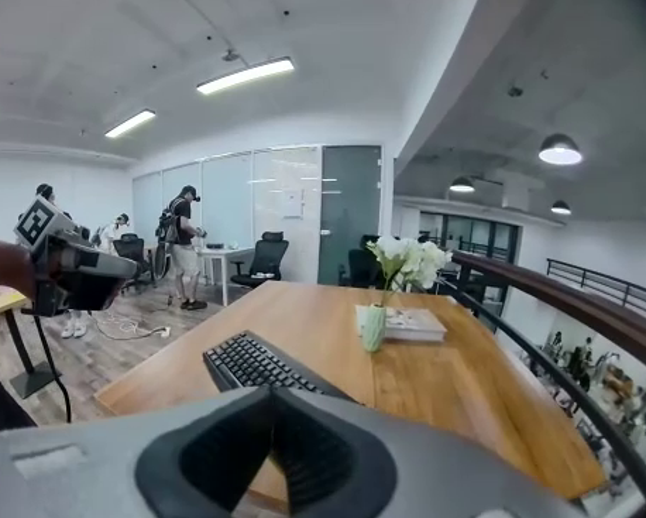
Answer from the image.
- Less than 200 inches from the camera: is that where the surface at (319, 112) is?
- Yes
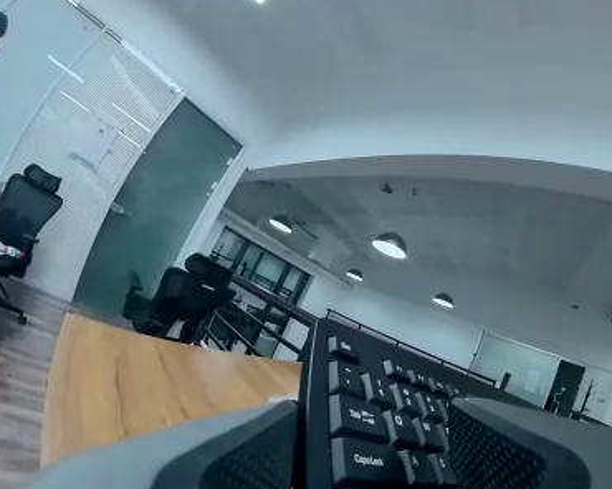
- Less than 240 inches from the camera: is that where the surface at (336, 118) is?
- Yes
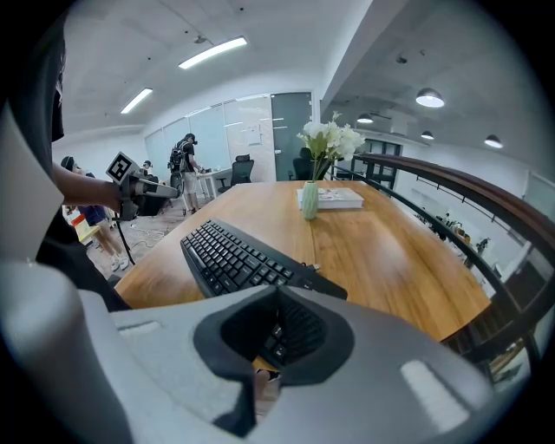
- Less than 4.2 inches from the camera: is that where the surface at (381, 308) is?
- No
